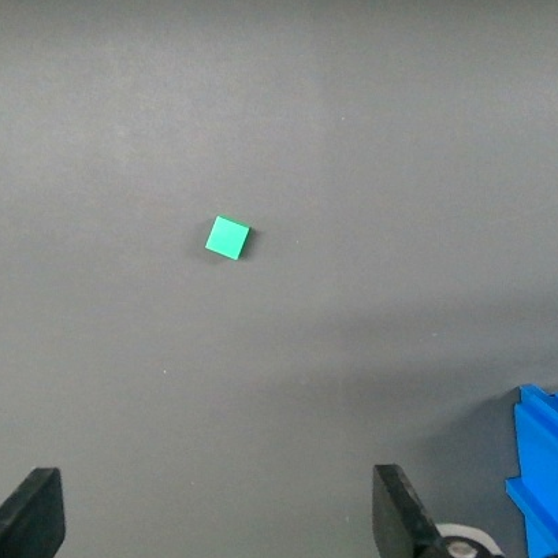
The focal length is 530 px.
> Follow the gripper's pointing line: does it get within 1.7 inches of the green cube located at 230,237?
no
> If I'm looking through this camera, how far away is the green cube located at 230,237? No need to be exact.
22 inches
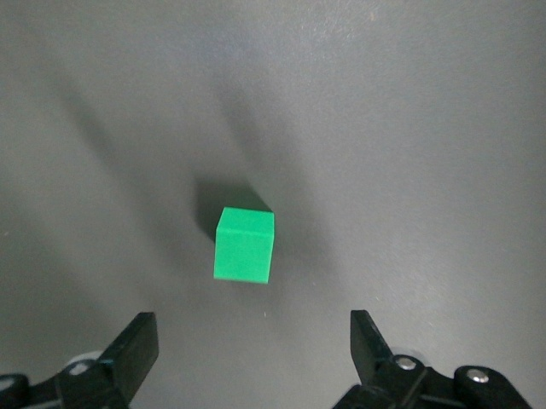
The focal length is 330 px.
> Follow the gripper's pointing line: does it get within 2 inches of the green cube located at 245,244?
yes
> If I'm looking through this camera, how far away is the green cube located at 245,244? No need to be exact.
8 inches
